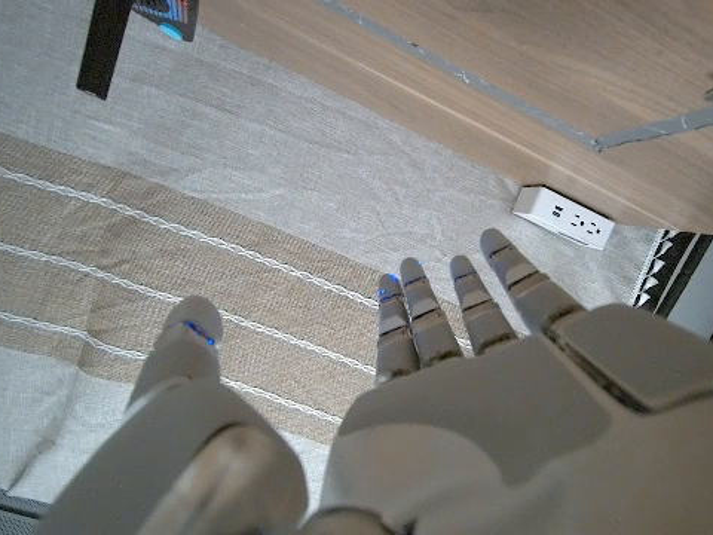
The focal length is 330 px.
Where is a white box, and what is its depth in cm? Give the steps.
Pixel: (566, 222)
Opposite edges: (519, 196), (609, 237)
Size in the image = sqrt((609 - 519)^2 + (237 - 196)^2) = 99 px
Actual size: about 15.3 cm
Distance from the camera = focal length * actual size / size in the image = 330 * 15.3 / 99 = 51.0 cm
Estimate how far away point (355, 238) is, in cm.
56.3
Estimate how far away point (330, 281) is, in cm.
57.2
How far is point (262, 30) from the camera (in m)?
0.39
